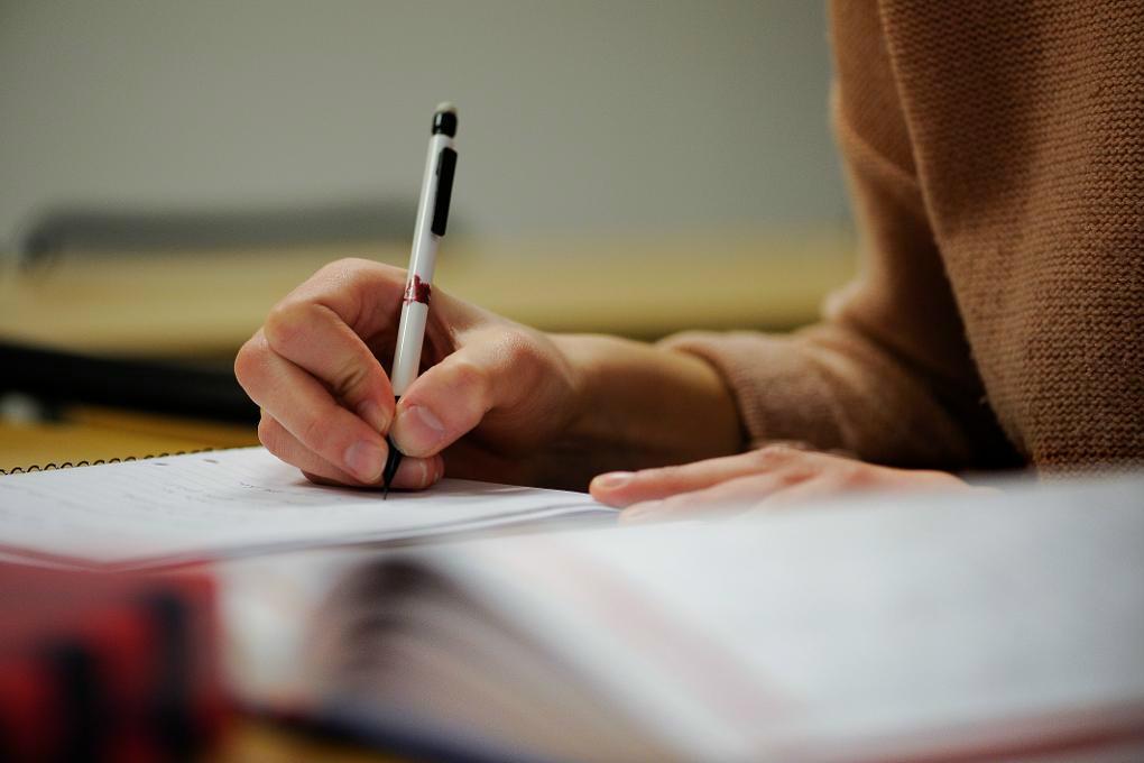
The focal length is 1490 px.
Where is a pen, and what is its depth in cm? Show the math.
Location: (422, 265)
Edge pixels: (385, 497), (450, 103)
Size in the image = √((450 - 385)² + (497 - 103)²) = 399 px
Real size ≈ 13.8 cm
Depth = focal length · real size / size in the image = 1490 · 13.8 / 399 = 51.5 cm
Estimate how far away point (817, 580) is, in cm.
30.7
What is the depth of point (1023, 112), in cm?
57.4
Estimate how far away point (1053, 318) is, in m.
0.543
